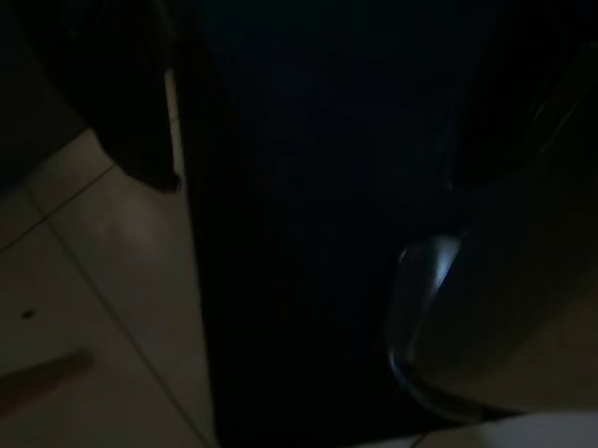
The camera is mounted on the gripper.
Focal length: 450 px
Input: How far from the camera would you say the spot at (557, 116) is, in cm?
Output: The depth is 8.3 cm.
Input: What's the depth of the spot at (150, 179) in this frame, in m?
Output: 0.104 m or so.
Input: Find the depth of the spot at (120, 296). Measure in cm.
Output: It's 65.9 cm away.
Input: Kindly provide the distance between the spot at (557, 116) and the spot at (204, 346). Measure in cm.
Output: I get 60.3 cm.
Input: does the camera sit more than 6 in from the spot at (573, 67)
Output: no
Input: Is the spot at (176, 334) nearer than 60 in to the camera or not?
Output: yes
